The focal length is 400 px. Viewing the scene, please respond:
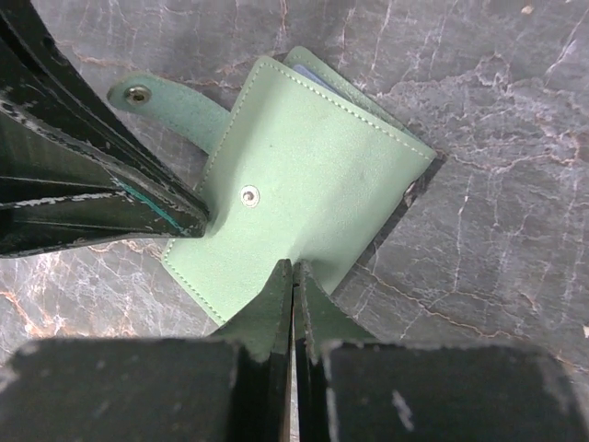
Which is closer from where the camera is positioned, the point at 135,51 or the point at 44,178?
the point at 44,178

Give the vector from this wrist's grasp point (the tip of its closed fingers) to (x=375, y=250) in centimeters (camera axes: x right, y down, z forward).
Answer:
(3.2, -0.6, 0.6)

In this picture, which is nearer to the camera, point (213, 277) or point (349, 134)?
point (349, 134)

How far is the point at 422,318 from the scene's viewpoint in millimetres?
149

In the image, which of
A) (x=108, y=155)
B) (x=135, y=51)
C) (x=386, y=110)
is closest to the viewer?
(x=108, y=155)

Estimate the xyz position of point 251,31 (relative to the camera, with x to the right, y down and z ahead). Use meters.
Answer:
(-0.019, -0.084, 0.176)

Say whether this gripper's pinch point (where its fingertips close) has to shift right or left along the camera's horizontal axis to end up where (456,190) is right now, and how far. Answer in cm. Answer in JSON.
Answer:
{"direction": "right", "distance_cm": 5.9}

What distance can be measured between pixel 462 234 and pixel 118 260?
6.63 inches

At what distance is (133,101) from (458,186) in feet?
0.432

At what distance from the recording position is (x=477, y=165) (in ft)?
0.461

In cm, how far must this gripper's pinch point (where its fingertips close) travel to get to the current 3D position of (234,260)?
3.3

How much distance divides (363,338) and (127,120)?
179 mm

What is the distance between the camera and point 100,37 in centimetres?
21.3

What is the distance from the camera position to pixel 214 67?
7.26 inches

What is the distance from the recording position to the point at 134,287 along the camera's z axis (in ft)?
0.675

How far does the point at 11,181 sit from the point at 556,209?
183 mm

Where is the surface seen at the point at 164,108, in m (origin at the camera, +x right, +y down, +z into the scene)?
(-0.055, -0.048, 0.168)

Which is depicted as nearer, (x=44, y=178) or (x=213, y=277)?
(x=44, y=178)

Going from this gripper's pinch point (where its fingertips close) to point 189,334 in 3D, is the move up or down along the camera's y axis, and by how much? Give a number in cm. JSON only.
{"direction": "down", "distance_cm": 3.8}

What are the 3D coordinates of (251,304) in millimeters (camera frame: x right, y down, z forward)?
(-11, 21, 99)

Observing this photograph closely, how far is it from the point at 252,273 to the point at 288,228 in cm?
2.6

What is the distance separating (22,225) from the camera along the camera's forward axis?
147 millimetres

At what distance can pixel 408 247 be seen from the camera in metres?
0.150

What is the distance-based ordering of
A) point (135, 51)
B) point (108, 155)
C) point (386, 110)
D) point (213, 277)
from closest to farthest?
point (108, 155), point (386, 110), point (213, 277), point (135, 51)

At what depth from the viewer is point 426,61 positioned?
0.147 metres

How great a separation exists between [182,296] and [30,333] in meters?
0.118

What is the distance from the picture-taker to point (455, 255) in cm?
14.4
